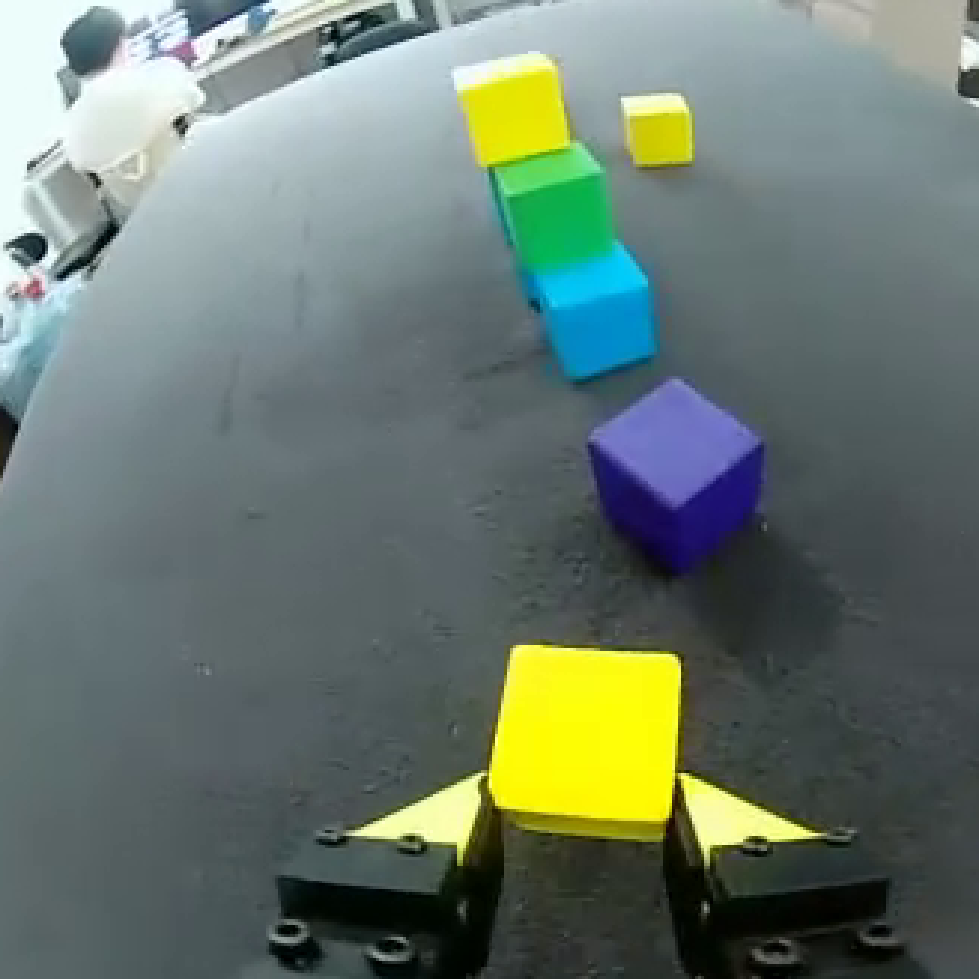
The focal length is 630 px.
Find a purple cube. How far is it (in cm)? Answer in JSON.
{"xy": [676, 464], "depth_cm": 14.2}
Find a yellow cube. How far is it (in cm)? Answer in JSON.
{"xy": [589, 717], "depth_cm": 10.5}
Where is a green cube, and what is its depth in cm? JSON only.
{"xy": [556, 195], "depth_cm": 16.4}
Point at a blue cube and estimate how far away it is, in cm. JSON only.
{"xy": [595, 299], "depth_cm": 17.6}
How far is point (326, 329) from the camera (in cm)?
23.9
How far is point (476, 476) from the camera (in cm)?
18.6
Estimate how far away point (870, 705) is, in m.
0.135
